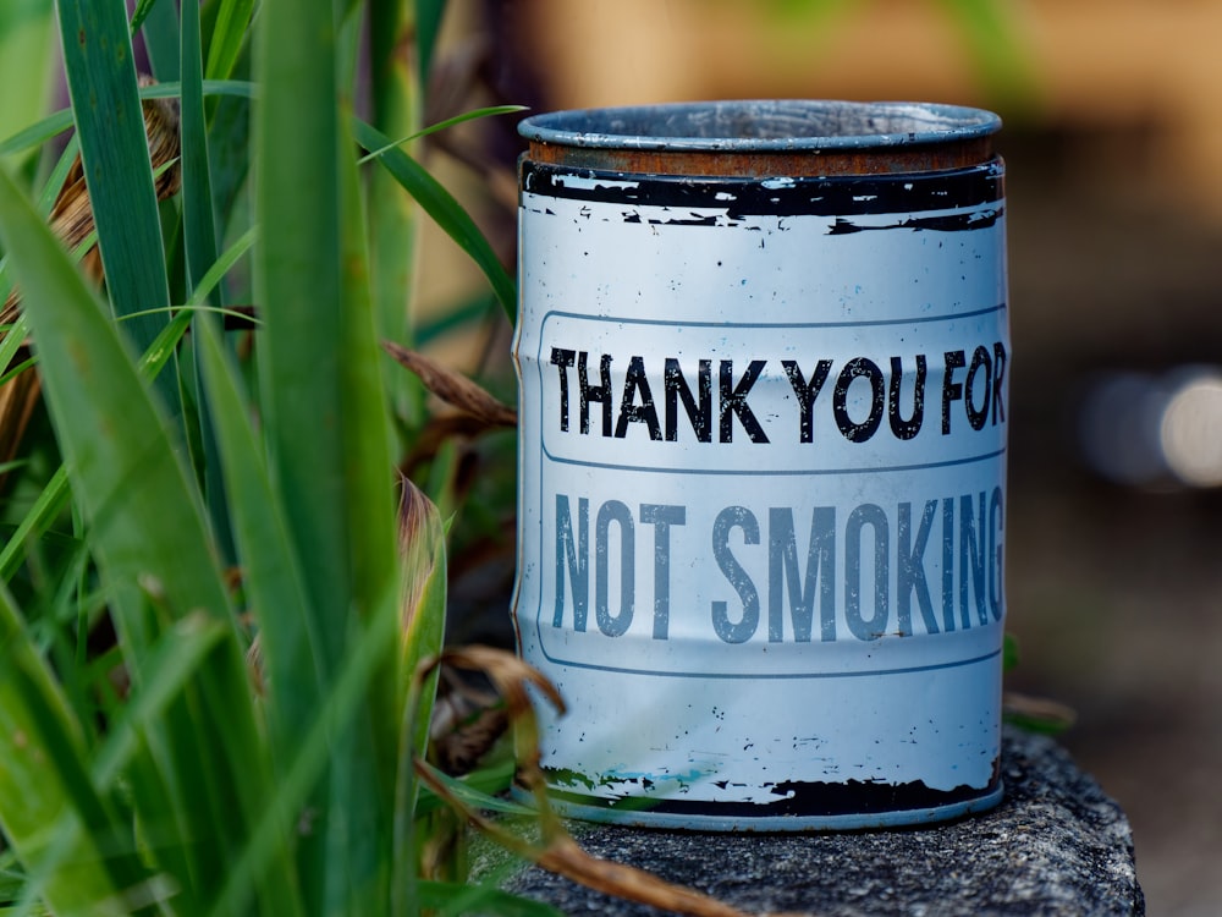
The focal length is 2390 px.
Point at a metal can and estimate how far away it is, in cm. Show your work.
Position in the image: (763, 462)
Edge pixels: (758, 105), (772, 829)
Size in the image = √((772 - 758)² + (829 - 105)²) = 724 px
Real size ≈ 13.0 cm
Depth = focal length · real size / size in the image = 2390 · 13.0 / 724 = 42.9 cm
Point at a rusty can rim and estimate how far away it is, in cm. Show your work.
Position in the image: (760, 125)
Edge pixels: (518, 128), (998, 121)
Size in the image = √((998 - 518)² + (128 - 121)²) = 480 px
Real size ≈ 9.4 cm
Depth = focal length · real size / size in the image = 2390 · 9.4 / 480 = 46.8 cm
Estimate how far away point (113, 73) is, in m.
0.410
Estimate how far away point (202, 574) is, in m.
0.357
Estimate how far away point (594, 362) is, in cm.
43.3
